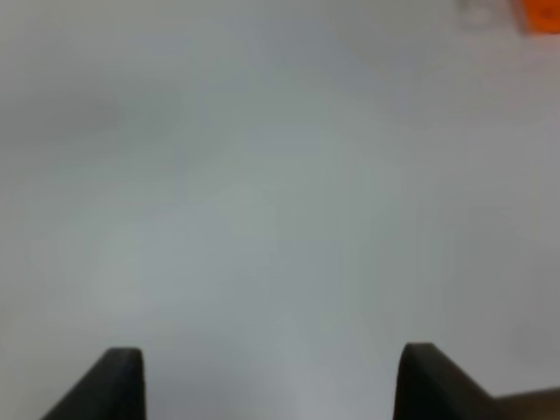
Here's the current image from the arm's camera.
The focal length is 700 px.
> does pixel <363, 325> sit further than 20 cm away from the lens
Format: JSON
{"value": true}
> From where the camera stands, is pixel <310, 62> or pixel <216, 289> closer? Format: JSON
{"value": "pixel <216, 289>"}
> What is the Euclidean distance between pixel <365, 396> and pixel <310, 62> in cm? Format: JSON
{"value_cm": 19.4}
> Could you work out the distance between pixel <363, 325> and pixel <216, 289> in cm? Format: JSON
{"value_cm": 7.7}
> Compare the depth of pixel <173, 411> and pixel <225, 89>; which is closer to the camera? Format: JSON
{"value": "pixel <173, 411>"}
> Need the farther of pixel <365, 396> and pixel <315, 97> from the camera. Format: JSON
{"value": "pixel <315, 97>"}
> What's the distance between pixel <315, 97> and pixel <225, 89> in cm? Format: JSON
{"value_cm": 5.2}
